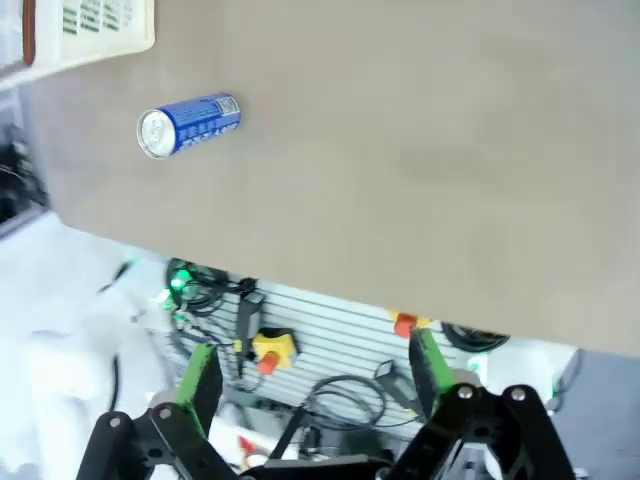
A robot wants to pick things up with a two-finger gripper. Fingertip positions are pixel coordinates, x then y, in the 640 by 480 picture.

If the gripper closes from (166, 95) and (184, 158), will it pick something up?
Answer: Yes

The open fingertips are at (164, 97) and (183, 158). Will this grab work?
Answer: Yes

